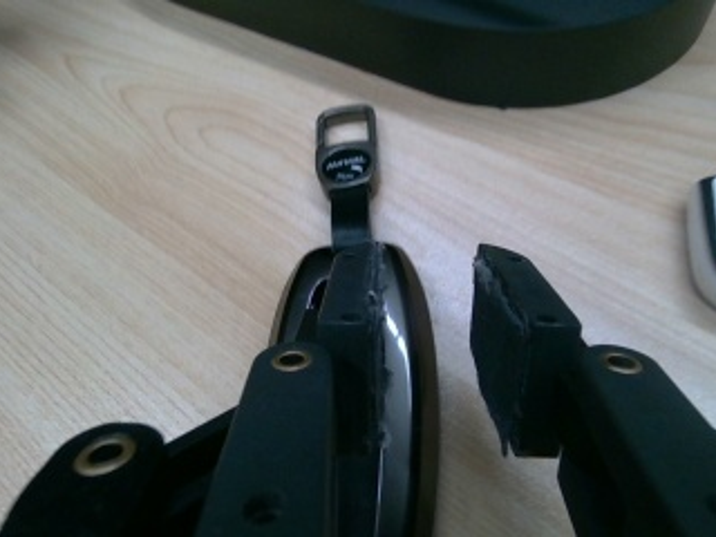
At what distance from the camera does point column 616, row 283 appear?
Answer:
12.9cm
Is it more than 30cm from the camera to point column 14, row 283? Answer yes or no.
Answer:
No
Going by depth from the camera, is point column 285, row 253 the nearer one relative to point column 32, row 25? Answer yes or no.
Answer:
Yes
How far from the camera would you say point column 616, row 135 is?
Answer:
15.7cm
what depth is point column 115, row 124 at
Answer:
20.0cm
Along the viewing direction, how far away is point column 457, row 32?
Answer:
15.3cm
